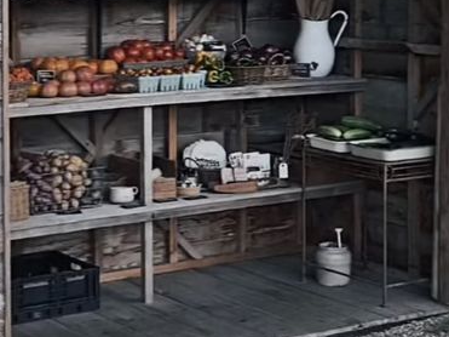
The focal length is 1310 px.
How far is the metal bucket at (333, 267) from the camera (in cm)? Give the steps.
Edges: (331, 242), (331, 288)
Real size ≈ 26.3 cm
Apparent size = 288 − 242 = 46 px
Depth = focal length × real size ÷ apparent size = 1310 × 26.3 ÷ 46 = 749.0 cm
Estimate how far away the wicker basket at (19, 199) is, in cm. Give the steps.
Edges: (19, 180), (19, 222)
Real size ≈ 19.8 cm
Apparent size = 222 − 180 = 42 px
Depth = focal length × real size ÷ apparent size = 1310 × 19.8 ÷ 42 = 617.6 cm
